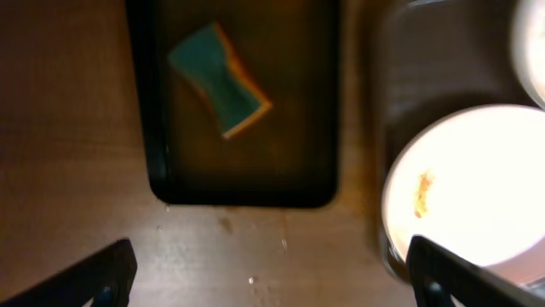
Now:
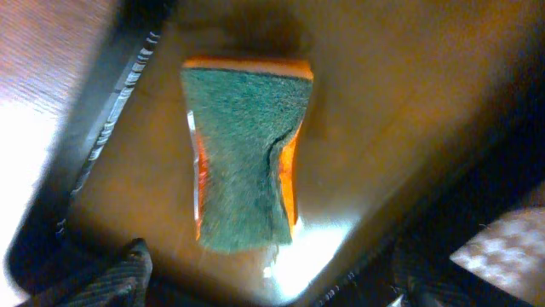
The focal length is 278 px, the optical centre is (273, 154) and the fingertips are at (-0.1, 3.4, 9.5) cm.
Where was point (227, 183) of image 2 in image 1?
[212, 94]
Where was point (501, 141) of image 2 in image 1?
out of view
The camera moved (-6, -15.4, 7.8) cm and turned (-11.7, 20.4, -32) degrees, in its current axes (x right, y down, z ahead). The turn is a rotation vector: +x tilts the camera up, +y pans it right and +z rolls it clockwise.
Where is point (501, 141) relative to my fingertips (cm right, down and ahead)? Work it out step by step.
In image 1: out of view, so can't triangulate
Depth ≈ 14.9 cm
Right of the camera ≈ 12.4 cm
Down from the camera ≈ -0.7 cm
Offset = (right, down, depth) - fingertips = (12.4, -0.7, 14.9) - (-0.1, 3.4, 9.5) = (12.5, -4.1, 5.4) cm
Between the fingers? no
